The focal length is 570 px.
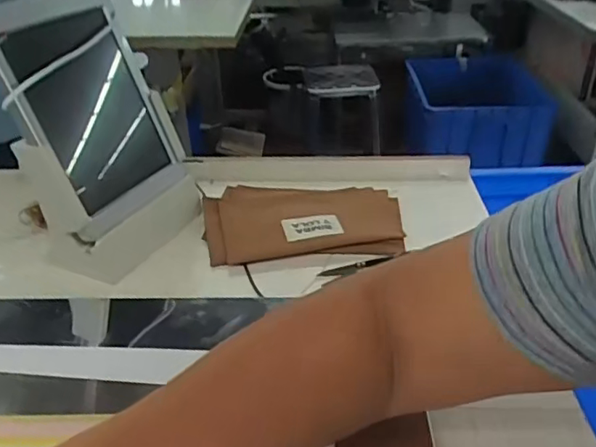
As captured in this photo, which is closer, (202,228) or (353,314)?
(353,314)

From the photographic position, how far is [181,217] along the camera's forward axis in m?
0.617

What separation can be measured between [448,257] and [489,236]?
3.9 cm

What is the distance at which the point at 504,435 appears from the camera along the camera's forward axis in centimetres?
38.7

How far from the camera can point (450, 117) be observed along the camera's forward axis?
2267 mm

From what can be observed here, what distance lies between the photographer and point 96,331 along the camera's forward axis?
48.0 centimetres

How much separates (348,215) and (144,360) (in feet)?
0.916

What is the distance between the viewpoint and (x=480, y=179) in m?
0.789

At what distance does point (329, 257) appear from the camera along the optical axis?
55.8 centimetres

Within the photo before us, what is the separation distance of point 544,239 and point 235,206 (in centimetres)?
41.8

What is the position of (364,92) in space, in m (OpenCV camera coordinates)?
(0.250, -0.496, 2.163)

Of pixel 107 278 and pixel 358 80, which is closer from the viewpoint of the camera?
pixel 107 278

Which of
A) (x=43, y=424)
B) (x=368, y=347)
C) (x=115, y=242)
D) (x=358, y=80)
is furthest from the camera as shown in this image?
(x=358, y=80)

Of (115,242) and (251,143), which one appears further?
(251,143)

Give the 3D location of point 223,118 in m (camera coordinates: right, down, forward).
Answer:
(-0.369, -0.523, 2.856)

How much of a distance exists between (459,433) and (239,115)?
8.530ft

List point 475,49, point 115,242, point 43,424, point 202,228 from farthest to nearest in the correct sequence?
point 475,49 → point 202,228 → point 115,242 → point 43,424

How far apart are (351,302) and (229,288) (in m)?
0.234

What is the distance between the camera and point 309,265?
551mm

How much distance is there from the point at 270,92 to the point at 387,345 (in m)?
2.576

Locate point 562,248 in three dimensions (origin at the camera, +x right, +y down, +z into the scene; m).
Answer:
(0.117, 0.011, 0.252)

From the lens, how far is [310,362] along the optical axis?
303 mm

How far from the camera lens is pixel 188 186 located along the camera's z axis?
635 millimetres
